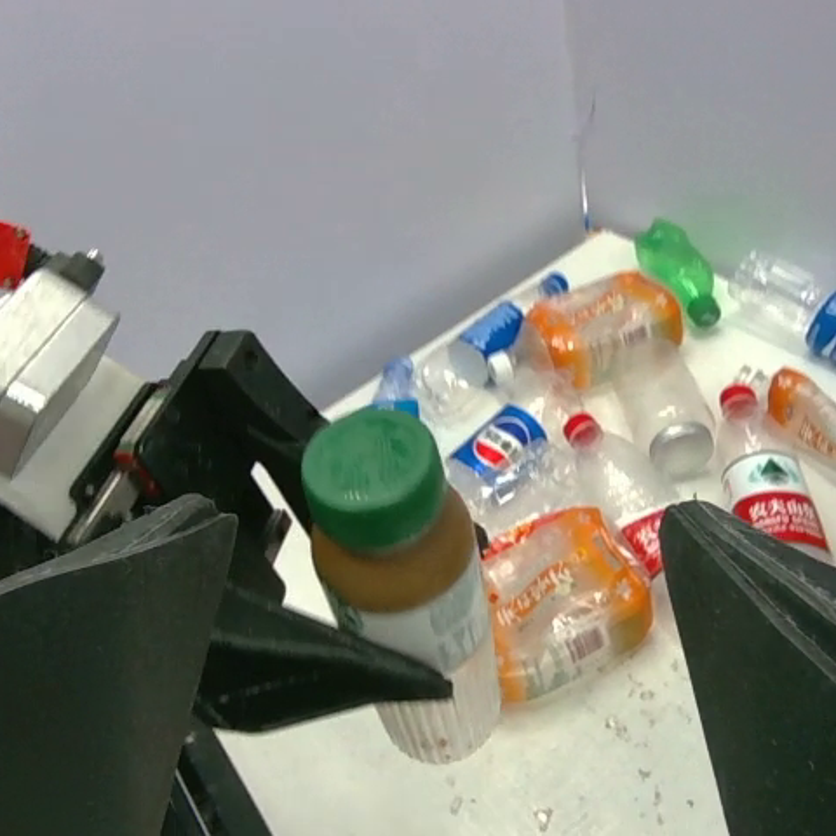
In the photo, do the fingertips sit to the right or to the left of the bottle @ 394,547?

Right

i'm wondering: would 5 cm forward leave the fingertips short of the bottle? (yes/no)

No

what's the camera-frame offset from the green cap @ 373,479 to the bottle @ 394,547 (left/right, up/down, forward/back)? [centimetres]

0.6 cm to the right / 1.9 cm down / 0.2 cm forward

